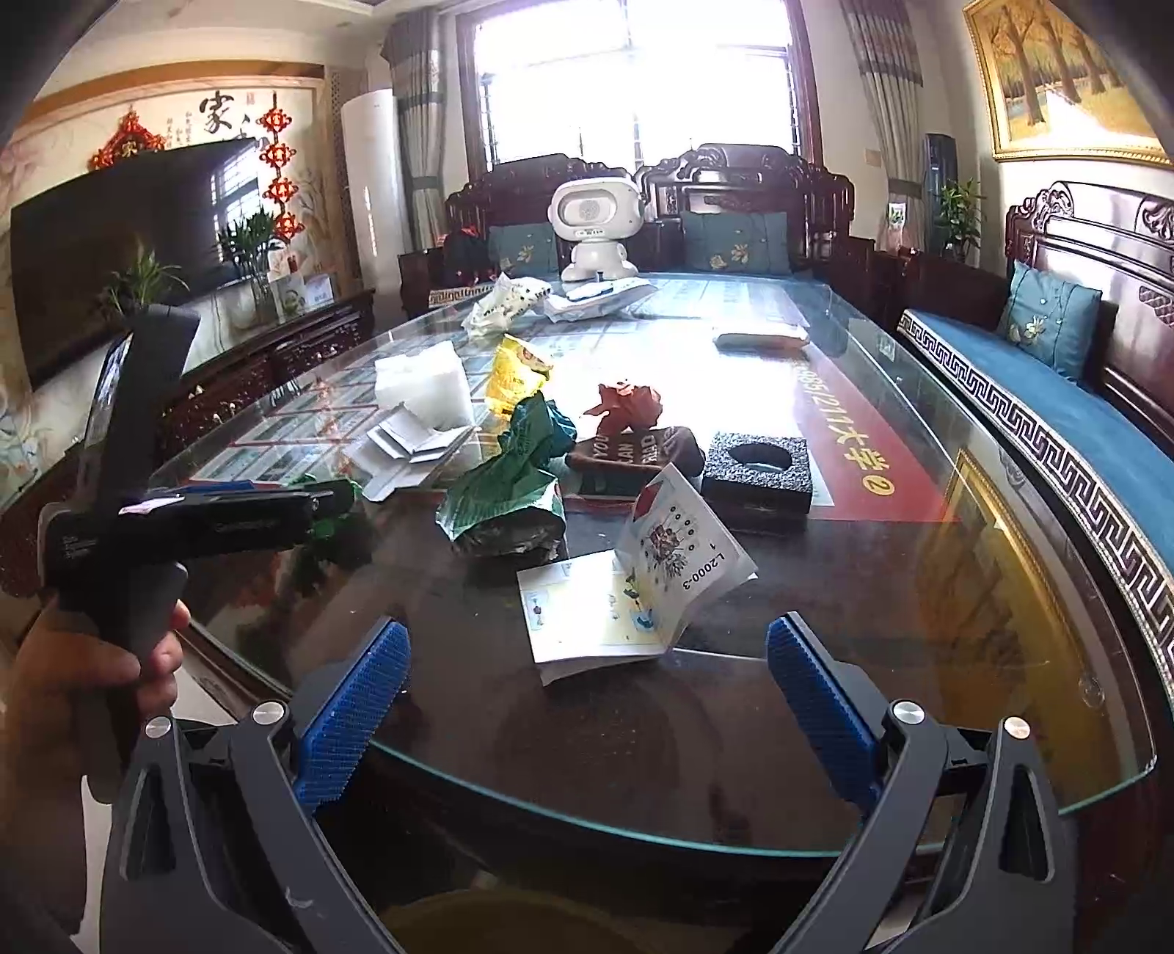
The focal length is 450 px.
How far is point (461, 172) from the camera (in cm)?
213.1
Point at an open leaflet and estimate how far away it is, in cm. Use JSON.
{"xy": [632, 588], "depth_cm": 20.4}
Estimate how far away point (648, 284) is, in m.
0.727
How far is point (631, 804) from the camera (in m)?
0.126
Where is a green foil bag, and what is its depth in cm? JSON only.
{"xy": [514, 492], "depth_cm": 24.4}
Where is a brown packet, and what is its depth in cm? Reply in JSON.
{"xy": [632, 459], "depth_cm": 29.7}
